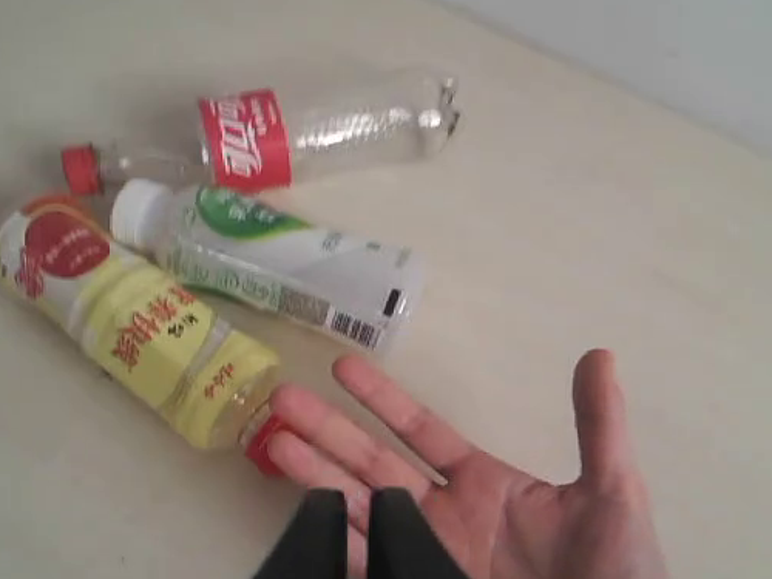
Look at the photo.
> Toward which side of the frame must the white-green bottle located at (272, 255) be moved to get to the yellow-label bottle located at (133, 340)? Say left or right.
left
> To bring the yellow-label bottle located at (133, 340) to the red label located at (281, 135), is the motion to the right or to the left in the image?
right
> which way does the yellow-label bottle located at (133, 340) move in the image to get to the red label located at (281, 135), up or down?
up
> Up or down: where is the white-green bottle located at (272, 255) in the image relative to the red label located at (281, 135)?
down
